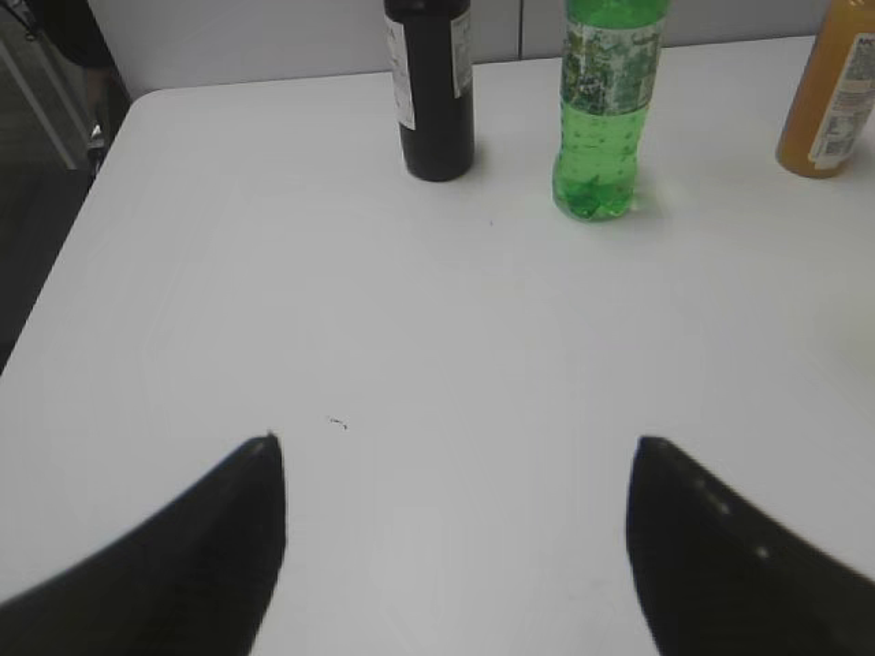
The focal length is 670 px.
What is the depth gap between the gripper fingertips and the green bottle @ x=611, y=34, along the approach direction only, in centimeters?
30.8

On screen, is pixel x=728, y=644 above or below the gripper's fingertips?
below

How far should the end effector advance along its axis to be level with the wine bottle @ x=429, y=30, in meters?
0.369

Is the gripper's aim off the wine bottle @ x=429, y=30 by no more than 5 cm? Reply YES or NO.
NO

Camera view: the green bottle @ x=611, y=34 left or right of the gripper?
right

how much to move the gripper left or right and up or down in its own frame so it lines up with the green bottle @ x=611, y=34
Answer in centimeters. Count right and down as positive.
(9.1, -8.4)

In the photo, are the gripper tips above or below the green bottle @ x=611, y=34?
below

